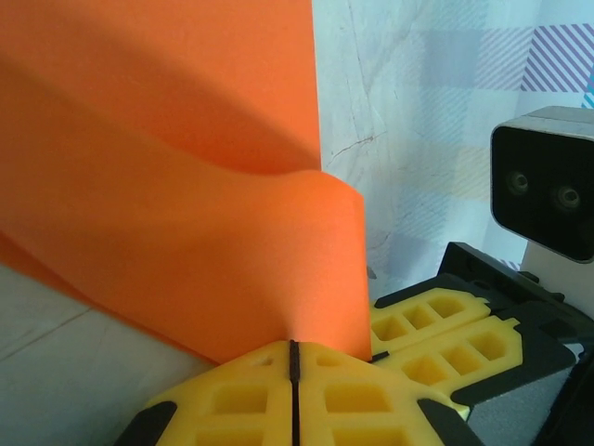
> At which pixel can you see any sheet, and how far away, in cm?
[186, 186], 5.9 centimeters
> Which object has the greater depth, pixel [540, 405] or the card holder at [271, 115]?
I'd need a view that shows the card holder, and this one doesn't.
